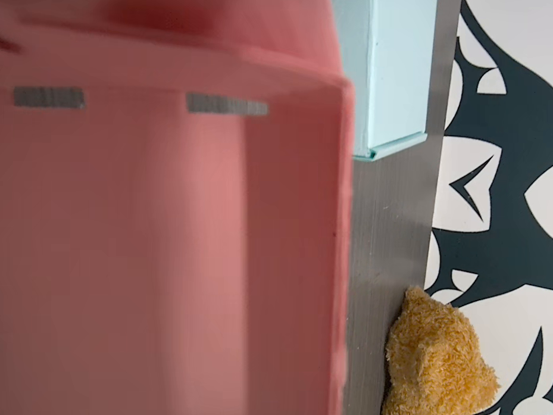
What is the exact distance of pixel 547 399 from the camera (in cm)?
50.8

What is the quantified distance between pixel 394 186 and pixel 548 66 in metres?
0.28

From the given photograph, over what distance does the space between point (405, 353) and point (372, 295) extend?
0.07 meters

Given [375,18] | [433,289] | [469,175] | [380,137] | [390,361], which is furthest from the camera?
[433,289]

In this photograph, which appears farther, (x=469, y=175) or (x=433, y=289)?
(x=433, y=289)

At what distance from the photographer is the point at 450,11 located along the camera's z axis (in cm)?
44.1

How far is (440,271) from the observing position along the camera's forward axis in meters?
0.57

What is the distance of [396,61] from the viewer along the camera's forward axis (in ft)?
0.78

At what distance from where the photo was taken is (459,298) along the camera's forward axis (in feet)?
1.85

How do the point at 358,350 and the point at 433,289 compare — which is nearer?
the point at 358,350

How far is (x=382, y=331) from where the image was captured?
41.9 cm

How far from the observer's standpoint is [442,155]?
0.55m

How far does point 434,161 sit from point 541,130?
147 mm

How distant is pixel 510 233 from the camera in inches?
20.17

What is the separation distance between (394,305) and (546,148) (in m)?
0.28

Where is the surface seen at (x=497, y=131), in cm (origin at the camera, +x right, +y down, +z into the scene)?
(29.6, -9.5, 50.5)

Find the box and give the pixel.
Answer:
(94, 247)

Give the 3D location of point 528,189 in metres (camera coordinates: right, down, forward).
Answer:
(0.335, -0.023, 0.492)
